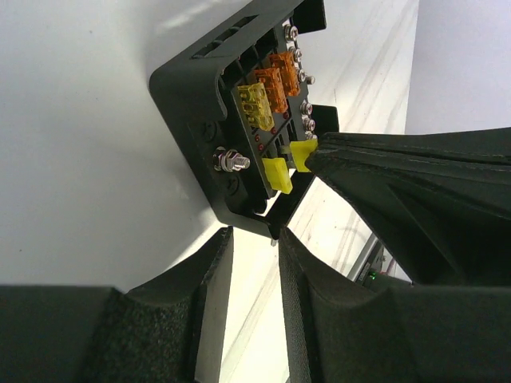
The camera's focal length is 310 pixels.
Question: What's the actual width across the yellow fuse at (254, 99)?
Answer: roughly 1.0cm

